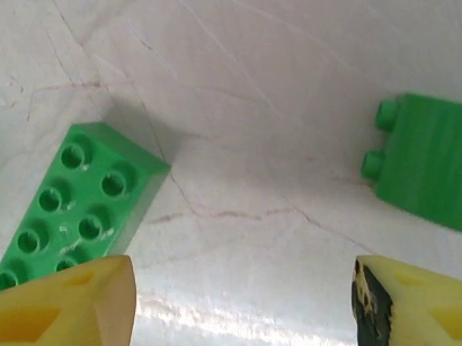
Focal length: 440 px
If the green brick near (99, 186) and the green lego near (450, 163) were packed into a tray keeping their left-to-right order from the photo, which end would the green lego near (450, 163) go in, left or right?
a) right
b) left
a
If the camera rolled a half turn around its lens axis, which side of the image would the green brick near (99, 186) be on, right or left?
a) right
b) left
a
Were the green lego near (450, 163) dragged directly away from the gripper, would it drift right or left in this view?
a) right
b) left
a
